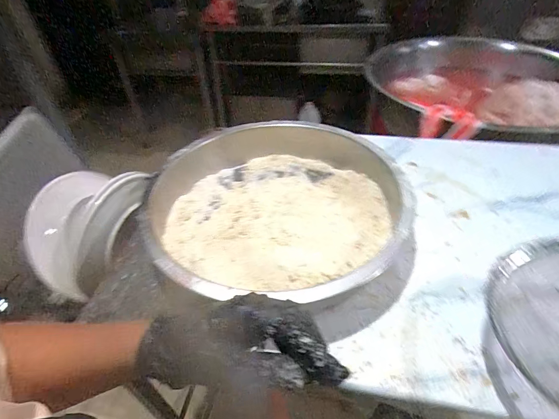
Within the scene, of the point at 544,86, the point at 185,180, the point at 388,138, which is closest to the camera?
the point at 185,180

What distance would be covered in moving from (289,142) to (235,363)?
1.518ft

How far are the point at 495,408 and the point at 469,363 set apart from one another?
0.044 m

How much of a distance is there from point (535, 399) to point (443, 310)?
0.378 ft

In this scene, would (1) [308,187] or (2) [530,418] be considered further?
(1) [308,187]

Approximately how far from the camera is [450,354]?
1.191ft

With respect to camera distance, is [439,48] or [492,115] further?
[439,48]

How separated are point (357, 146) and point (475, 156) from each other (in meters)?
0.268

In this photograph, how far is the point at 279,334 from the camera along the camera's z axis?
9.26 inches

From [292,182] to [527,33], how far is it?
1.527 m

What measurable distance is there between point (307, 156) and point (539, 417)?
1.613 feet

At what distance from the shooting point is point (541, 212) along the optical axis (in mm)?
517

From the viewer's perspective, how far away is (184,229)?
0.500 meters

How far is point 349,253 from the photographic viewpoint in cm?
43.3

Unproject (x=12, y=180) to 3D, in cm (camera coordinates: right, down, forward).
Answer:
(-50.4, -5.5, 60.4)

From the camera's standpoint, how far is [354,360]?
0.360 m

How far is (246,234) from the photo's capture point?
0.473 m

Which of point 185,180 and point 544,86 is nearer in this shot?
point 185,180

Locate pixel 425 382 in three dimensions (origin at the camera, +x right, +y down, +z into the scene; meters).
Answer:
(0.154, 0.183, 0.338)

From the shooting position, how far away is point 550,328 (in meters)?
0.372

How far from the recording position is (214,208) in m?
0.553

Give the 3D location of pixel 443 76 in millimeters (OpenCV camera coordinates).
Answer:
(592, -478, 1154)

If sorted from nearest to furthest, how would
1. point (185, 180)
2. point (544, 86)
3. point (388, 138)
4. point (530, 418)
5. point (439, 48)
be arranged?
point (530, 418) < point (185, 180) < point (388, 138) < point (544, 86) < point (439, 48)
